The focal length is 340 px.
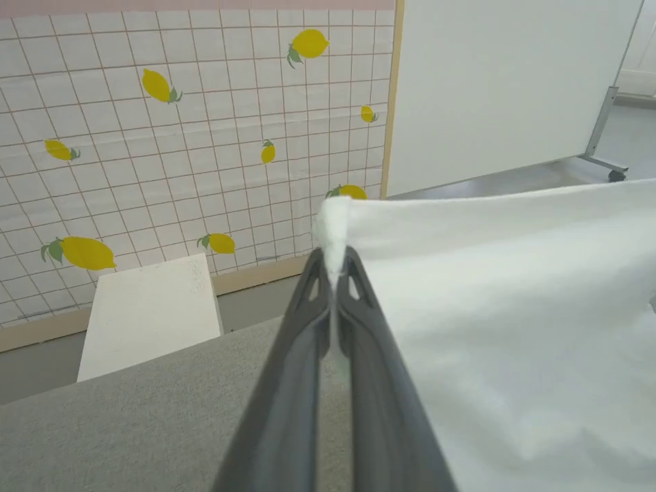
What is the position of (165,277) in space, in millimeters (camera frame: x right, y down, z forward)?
(-348, 67, 704)

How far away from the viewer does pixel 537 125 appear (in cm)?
122.7

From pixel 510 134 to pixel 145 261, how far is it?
1248 millimetres

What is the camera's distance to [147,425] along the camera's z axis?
0.782 feet

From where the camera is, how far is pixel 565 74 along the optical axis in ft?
3.75

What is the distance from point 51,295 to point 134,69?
50.5cm

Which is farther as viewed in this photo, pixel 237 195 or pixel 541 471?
pixel 237 195

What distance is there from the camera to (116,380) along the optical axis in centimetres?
27.4

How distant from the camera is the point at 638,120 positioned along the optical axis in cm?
221.9

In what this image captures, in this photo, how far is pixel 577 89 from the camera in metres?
1.21

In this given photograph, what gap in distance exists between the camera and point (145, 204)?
65.7 centimetres

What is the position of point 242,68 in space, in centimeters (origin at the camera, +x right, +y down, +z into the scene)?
(-15.5, -32.5, 59.1)

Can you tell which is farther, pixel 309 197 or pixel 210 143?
pixel 309 197

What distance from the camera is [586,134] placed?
4.527 feet

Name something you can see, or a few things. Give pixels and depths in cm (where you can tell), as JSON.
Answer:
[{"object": "wheeled stand", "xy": [501, 89], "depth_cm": 106.8}, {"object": "white box", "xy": [149, 314], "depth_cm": 62.2}, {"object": "garment", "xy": [536, 307]}, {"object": "lemon-print tiled wall", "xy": [91, 136], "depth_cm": 55.4}]

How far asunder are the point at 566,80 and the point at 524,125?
0.705 ft

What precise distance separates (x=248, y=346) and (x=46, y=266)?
60.3 centimetres

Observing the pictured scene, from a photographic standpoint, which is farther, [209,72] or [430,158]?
[430,158]
